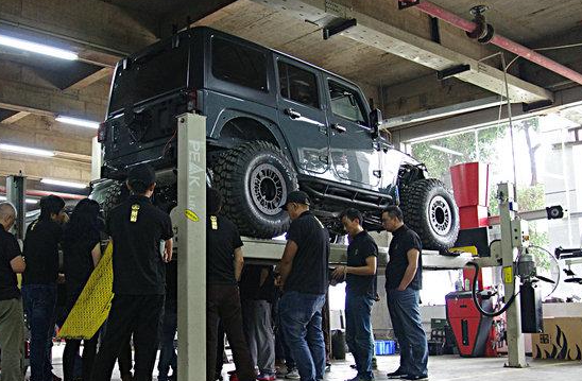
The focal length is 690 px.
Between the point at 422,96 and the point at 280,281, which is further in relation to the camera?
the point at 422,96

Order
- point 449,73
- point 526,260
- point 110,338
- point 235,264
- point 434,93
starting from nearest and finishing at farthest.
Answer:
point 110,338 < point 235,264 < point 526,260 < point 449,73 < point 434,93

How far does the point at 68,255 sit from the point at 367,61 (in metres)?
7.80

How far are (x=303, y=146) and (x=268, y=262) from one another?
119 centimetres

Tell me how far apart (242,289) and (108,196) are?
5.52 feet

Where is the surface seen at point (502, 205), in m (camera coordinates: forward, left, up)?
(9.42, -2.84, -0.20)

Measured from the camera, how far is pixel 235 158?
19.2 feet

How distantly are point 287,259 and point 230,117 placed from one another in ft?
4.39

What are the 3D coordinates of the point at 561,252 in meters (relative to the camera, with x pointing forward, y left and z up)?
(10.84, -4.16, -0.95)

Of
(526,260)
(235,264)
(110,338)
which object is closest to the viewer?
(110,338)

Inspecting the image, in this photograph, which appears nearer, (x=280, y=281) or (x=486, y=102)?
(x=280, y=281)

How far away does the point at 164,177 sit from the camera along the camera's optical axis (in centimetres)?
610

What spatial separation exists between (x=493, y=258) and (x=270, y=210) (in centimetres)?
437

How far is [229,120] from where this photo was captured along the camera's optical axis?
244 inches

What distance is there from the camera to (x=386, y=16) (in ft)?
30.3

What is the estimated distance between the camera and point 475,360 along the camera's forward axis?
35.4 ft

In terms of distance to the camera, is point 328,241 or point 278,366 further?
point 278,366

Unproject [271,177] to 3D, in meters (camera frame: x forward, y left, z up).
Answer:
(6.16, 0.18, 0.11)

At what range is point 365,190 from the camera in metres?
7.72

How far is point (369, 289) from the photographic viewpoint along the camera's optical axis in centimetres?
683

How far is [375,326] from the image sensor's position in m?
14.8

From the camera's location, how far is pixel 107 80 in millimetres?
12508

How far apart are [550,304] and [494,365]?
3160 mm
